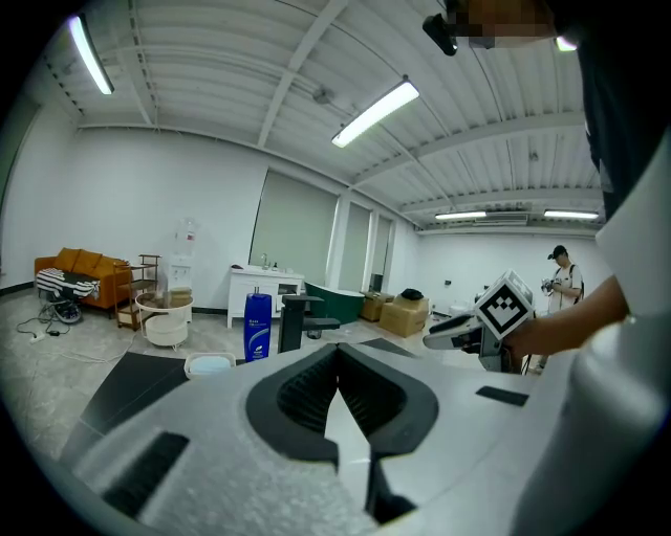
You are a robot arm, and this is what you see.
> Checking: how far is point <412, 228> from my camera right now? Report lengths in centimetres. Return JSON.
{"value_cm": 480.5}
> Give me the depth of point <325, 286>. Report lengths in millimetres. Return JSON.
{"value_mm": 3340}
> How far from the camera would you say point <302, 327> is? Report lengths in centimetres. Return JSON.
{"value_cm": 34.5}
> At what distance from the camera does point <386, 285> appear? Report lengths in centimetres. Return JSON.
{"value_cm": 440.7}
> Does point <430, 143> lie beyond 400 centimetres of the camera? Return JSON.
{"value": false}
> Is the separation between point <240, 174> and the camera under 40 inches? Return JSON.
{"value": false}
